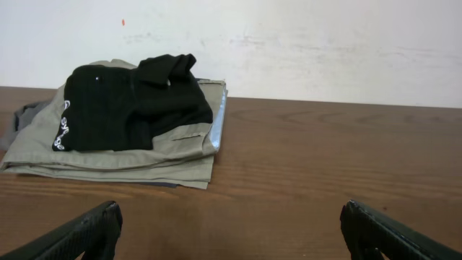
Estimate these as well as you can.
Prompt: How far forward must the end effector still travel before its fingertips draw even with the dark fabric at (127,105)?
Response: 0.246 m

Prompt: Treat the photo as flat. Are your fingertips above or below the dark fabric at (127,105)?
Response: below

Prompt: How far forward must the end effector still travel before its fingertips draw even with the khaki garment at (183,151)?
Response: 0.202 m

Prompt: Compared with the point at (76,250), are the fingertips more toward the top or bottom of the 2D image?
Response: top

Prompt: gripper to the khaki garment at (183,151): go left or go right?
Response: left

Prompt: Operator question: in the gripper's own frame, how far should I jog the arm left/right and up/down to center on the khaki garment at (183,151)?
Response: left by 0.066 m, then down by 0.093 m

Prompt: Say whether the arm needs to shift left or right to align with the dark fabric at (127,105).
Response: left

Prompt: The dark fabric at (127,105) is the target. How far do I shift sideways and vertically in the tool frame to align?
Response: left by 0.151 m, then down by 0.043 m

